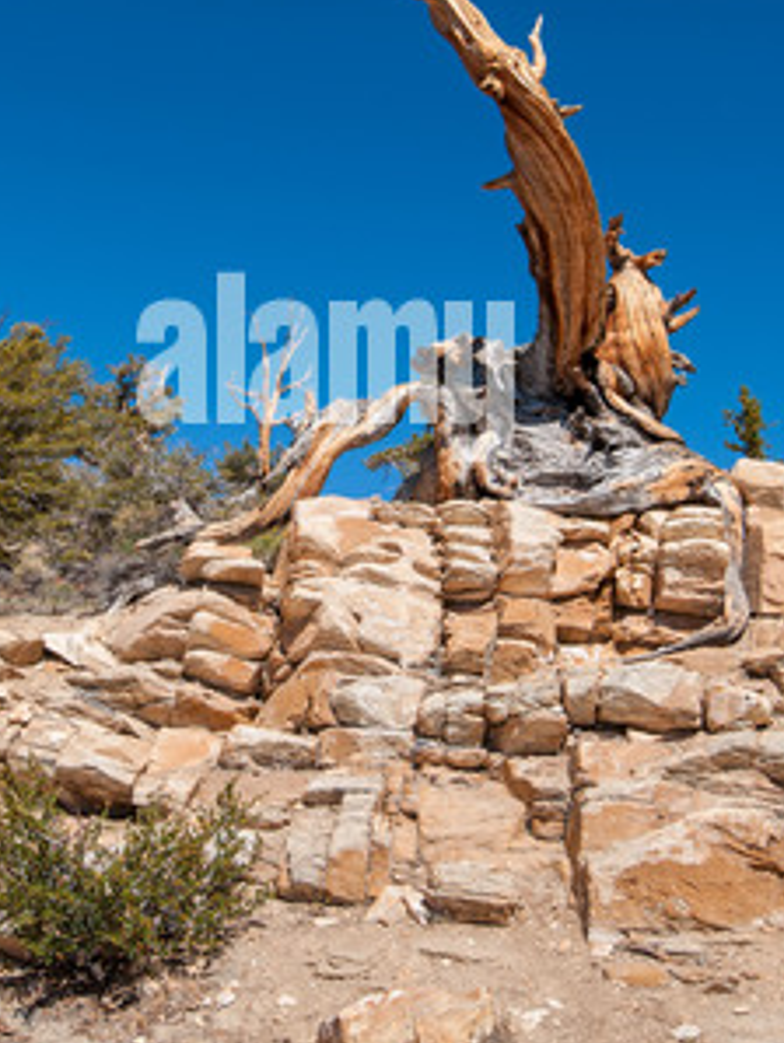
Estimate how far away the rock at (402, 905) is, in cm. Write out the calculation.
Opposite edges: (366, 913), (430, 913)
True size ≈ 32.9 cm
Size in the image = 430 − 366 = 64 px
Focal length ≈ 1080 px
Depth = focal length × true size / size in the image = 1080 × 32.9 / 64 = 555.2 cm
